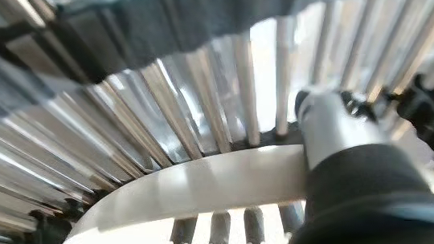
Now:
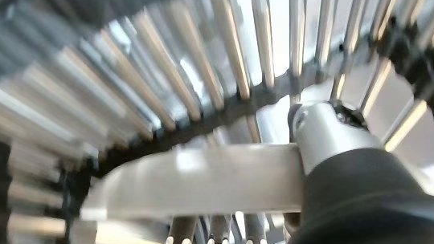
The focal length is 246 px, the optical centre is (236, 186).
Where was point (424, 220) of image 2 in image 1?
on the gripper
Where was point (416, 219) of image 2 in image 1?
on the gripper
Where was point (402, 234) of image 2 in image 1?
on the gripper
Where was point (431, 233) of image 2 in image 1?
on the gripper
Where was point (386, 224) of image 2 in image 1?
on the gripper
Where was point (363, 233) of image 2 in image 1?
on the gripper
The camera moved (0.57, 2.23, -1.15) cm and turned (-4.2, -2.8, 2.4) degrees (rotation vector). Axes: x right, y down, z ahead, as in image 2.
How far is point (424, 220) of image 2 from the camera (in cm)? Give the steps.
In image 1: it moves with the camera, so can't triangulate
Estimated depth: about 4.5 cm
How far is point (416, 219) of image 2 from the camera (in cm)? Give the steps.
In image 1: it moves with the camera, so can't triangulate
Estimated depth: about 4.5 cm
